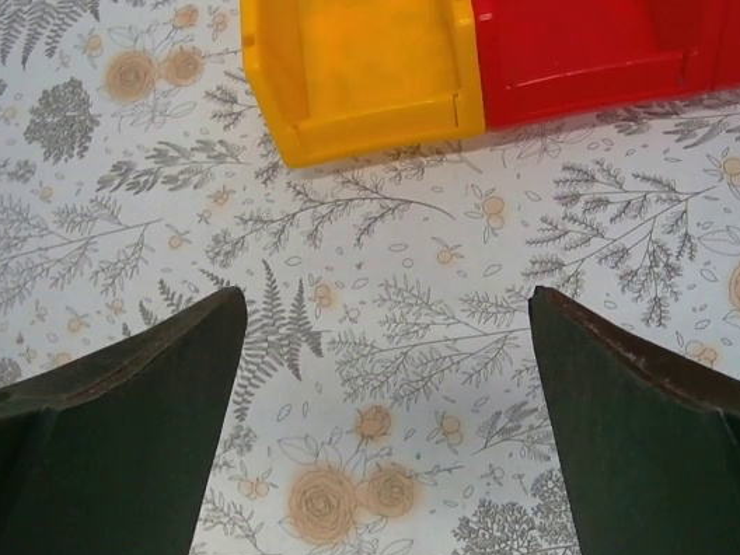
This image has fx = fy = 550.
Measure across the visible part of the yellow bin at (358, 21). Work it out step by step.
True size ≈ 11.9 cm
Opposite edges: (243, 29), (470, 5)
Size in pixels = √((470 − 243)² + (29 − 5)²) = 228 px
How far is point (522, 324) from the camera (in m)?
0.320
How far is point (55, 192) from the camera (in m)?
0.383
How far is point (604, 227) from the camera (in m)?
0.321
